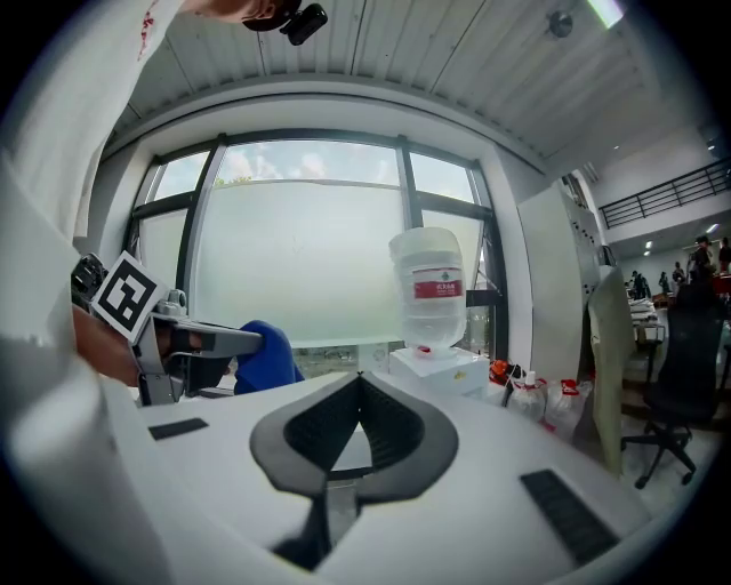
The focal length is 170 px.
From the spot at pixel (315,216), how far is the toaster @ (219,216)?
not in view

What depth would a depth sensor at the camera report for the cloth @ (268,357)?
183 mm

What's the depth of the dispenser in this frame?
509 mm

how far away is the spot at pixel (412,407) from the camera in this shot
66 mm

